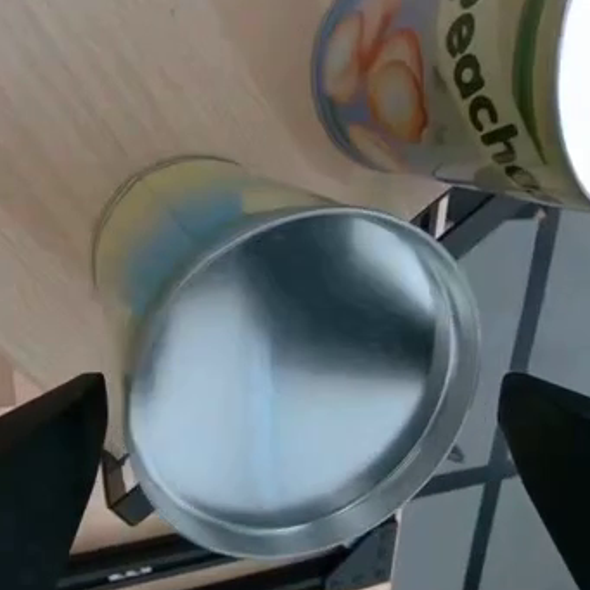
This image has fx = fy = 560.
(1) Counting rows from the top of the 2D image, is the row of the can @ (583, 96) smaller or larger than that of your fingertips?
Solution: smaller
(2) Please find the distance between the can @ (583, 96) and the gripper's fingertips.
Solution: ~0.074 m
